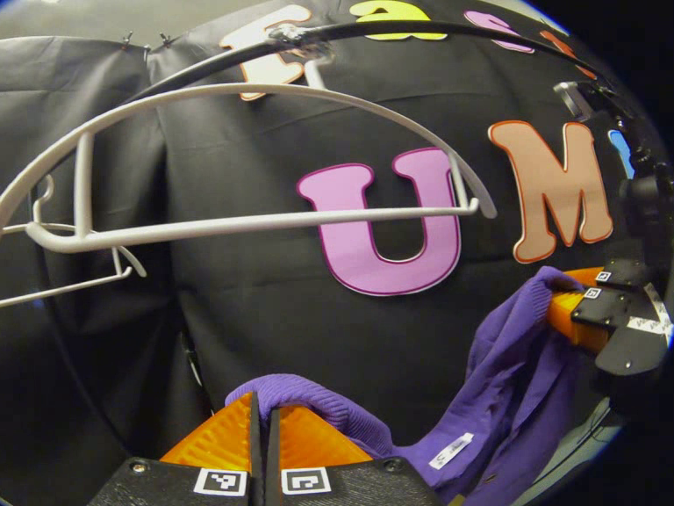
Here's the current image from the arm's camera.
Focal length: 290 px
Input: What's the depth of the point at <211, 267> in this frame? I need it in millimetres.
Output: The depth of the point at <211, 267> is 548 mm.
Input: Identify the one closer to the camera: the point at <303, 399> or the point at <257, 51>.
Output: Weighing the point at <303, 399> against the point at <257, 51> for camera distance, the nearer is the point at <303, 399>.
Input: Compute the depth of the point at <279, 247> in camera coordinates. I need it in millimetres.
Output: From the viewpoint of this photo, the point at <279, 247> is 538 mm away.
Input: Which one's nearer, the point at <265, 417> or the point at <96, 429>?
Output: Weighing the point at <265, 417> against the point at <96, 429> for camera distance, the nearer is the point at <265, 417>.
Input: Distance of the point at <211, 267> relative to the point at <265, 417>? I need it in millimetres.
Output: A string stretched from the point at <265, 417> to the point at <211, 267> would measure 506 mm.
Input: Tell me the distance from the camera to the point at <223, 379>. I need it in millimetres.
Output: The point at <223, 379> has a depth from the camera of 556 mm.
